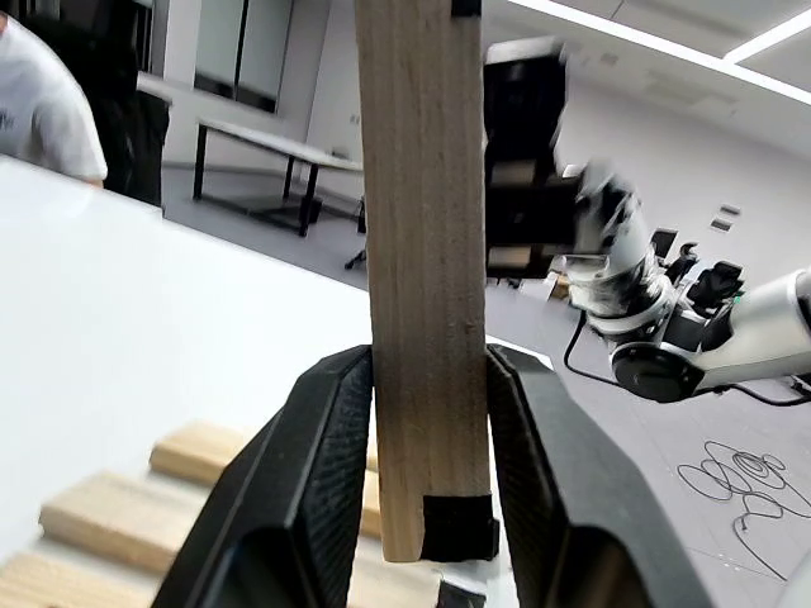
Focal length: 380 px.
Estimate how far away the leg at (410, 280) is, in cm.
8.6
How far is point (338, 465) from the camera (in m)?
0.07
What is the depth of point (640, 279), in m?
0.31
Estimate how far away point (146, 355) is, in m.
0.36
